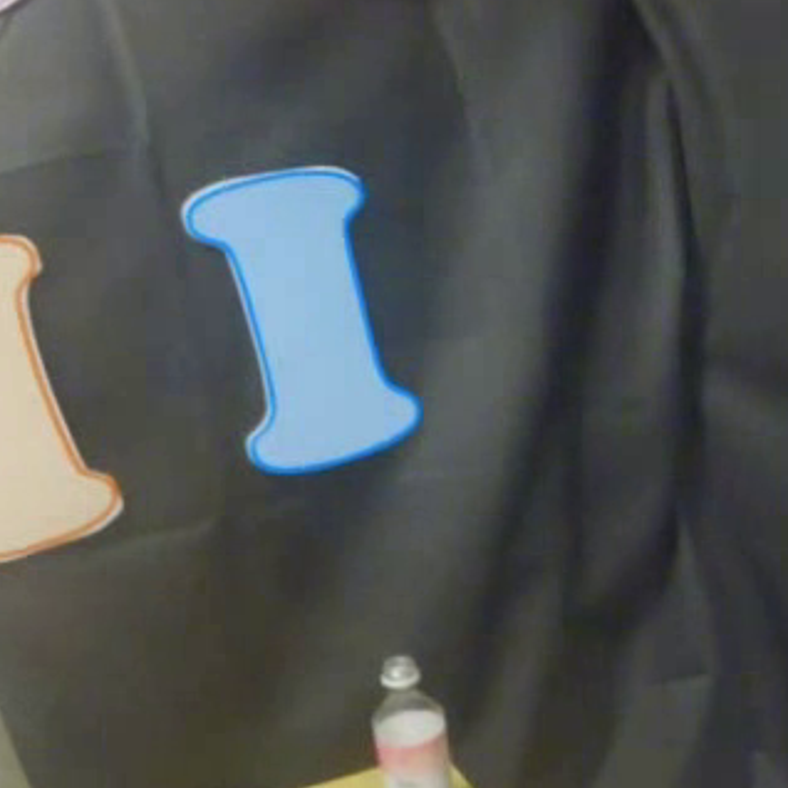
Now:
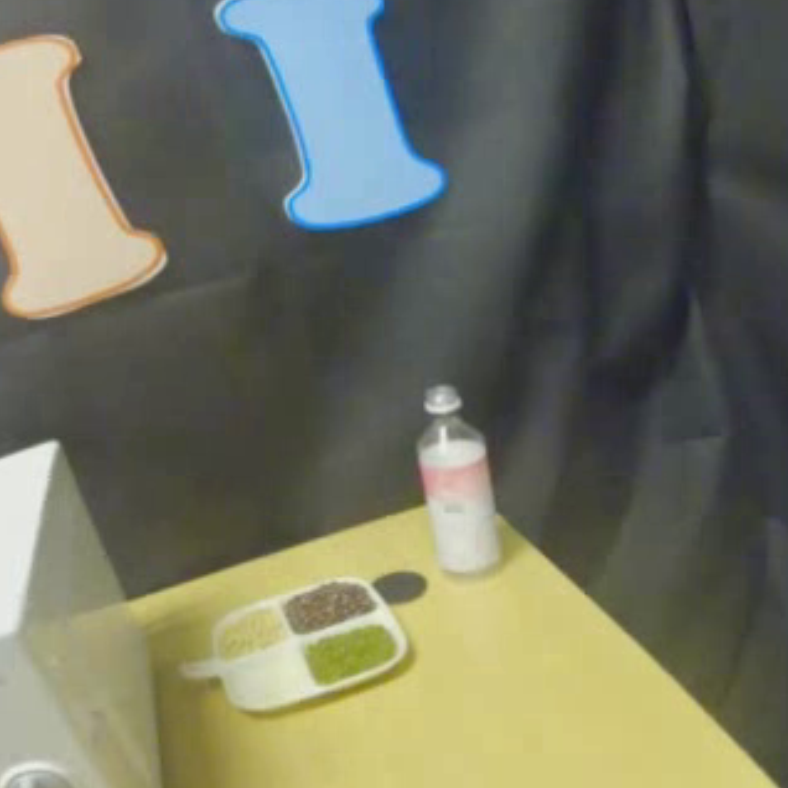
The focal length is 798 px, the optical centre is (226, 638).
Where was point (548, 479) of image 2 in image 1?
[522, 728]
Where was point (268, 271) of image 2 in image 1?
[229, 518]
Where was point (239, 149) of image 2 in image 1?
[202, 376]
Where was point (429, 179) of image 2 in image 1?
[403, 411]
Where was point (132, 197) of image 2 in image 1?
[88, 431]
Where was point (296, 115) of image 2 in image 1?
[262, 338]
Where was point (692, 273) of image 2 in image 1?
[683, 495]
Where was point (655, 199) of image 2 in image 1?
[646, 416]
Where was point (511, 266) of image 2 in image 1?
[488, 504]
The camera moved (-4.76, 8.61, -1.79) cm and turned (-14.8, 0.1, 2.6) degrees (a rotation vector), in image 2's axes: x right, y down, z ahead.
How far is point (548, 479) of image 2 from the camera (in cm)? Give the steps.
In image 1: (522, 728)
Lens distortion: too large to triangulate
Depth ≈ 83.8 cm
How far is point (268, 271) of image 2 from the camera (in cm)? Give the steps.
In image 1: (229, 518)
Lens distortion: too large to triangulate
Depth ≈ 65.6 cm
